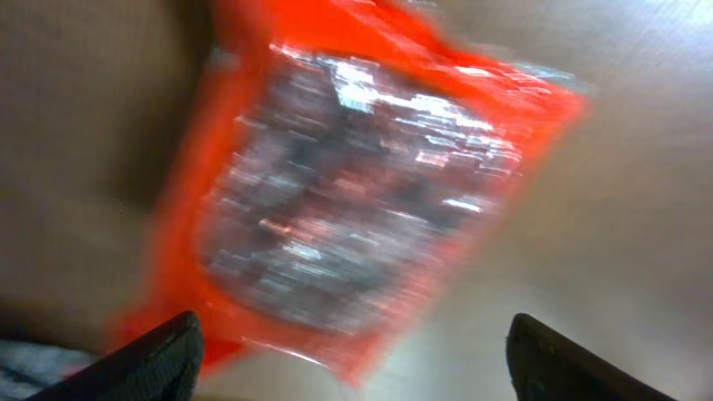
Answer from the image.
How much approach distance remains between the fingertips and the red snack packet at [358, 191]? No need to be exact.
7 cm or so.

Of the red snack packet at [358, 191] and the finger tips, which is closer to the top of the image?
The red snack packet at [358, 191] is closer to the top edge than the finger tips.

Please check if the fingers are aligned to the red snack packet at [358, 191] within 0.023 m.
Yes.

